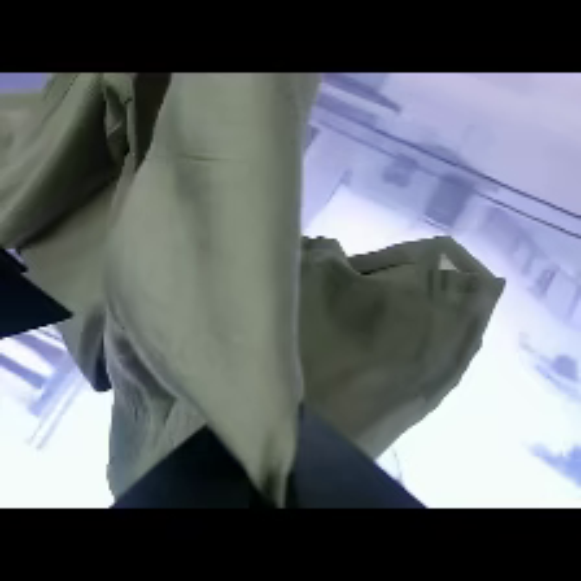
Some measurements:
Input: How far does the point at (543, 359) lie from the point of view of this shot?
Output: 21.0 inches
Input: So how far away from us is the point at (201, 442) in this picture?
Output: 4.9 inches
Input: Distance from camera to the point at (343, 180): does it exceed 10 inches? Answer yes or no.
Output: Yes
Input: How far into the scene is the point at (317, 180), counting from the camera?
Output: 23.8 inches
